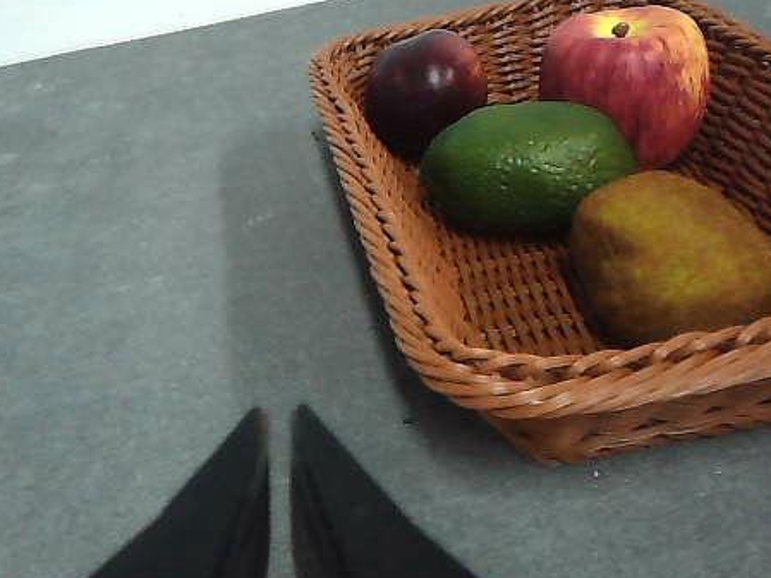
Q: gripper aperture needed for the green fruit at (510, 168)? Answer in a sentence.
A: The real-world width of the green fruit at (510, 168) is close to 0.053 m.
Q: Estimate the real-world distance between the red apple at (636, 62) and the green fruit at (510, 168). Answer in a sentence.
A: The distance of the red apple at (636, 62) from the green fruit at (510, 168) is about 0.075 m.
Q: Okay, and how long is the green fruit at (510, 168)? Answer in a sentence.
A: The true length of the green fruit at (510, 168), not its pixel size, is 0.084 m.
